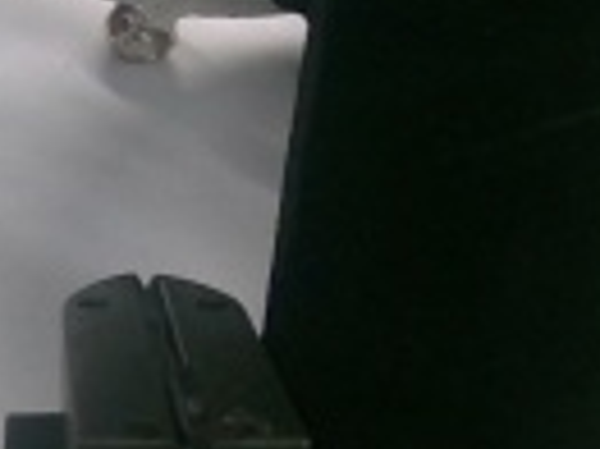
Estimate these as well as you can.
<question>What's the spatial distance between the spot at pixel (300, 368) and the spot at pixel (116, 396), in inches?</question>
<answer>Around 0.7 in.</answer>
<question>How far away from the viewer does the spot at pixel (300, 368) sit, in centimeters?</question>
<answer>Roughly 8.9 cm.</answer>
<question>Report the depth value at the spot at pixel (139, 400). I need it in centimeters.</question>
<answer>Close to 7.8 cm.</answer>
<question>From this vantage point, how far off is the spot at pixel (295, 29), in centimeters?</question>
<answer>Depth: 18.7 cm.</answer>
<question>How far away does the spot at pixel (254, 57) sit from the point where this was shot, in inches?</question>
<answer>7.1 in from the camera.</answer>
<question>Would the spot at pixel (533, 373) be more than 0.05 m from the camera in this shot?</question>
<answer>Yes.</answer>
